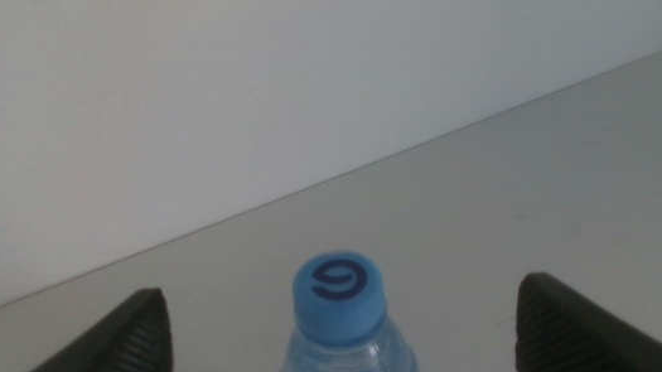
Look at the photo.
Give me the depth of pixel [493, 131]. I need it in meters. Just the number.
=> 0.586
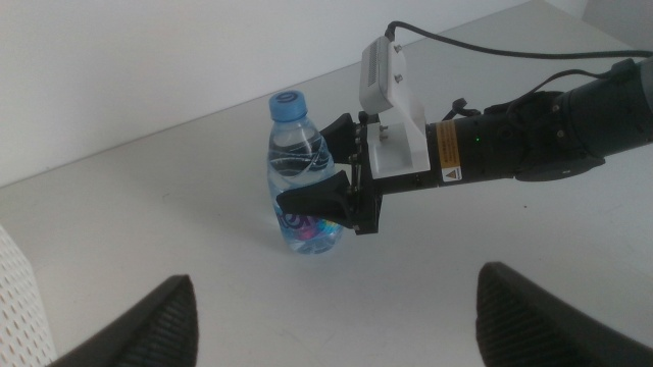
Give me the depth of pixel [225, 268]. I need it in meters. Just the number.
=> 0.484
